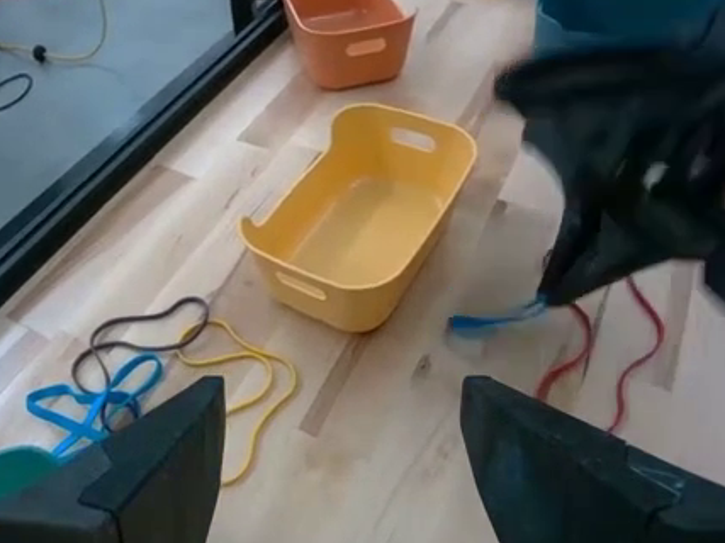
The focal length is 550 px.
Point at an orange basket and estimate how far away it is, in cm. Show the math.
Location: (345, 67)
Opposite edges: (294, 40), (410, 40)
Size in the image = 410 − 294 = 116 px
Real size ≈ 9.9 cm
Distance = focal length × real size / size in the image = 550 × 9.9 / 116 = 46.9 cm
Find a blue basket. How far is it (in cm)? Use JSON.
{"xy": [586, 19], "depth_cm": 49.7}
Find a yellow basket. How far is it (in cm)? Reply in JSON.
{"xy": [342, 245], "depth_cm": 38.1}
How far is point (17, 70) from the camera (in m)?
2.273
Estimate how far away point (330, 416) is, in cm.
31.1
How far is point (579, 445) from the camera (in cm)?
7.4
